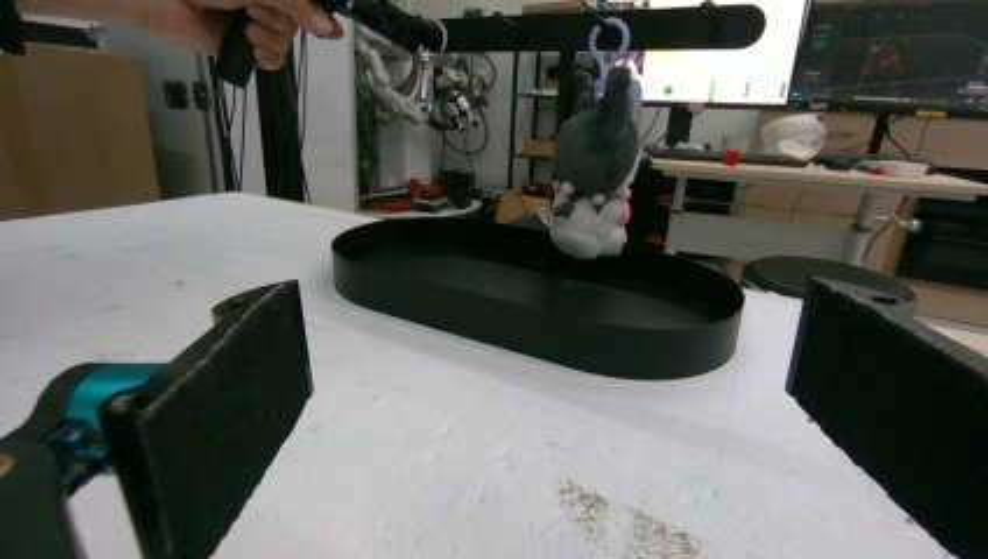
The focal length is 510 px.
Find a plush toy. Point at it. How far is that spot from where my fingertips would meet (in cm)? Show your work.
Where the fingertips would meet: at (534, 308), depth ≈ 11.2 cm
Plush toy: at (597, 150), depth ≈ 33.1 cm
Ahead = object depth - fingertip depth = 33.1 - 11.2 = 21.9 cm
Right of the fingertips ≈ 5.9 cm
Down from the fingertips ≈ -9.0 cm
Distance = sqrt(ahead^2 + right^2 + down^2) = sqrt(21.9^2 + 5.9^2 + (-9.0)^2) = 24.4 cm
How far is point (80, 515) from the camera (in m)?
0.166
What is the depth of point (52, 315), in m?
0.306
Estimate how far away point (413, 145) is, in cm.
329.2
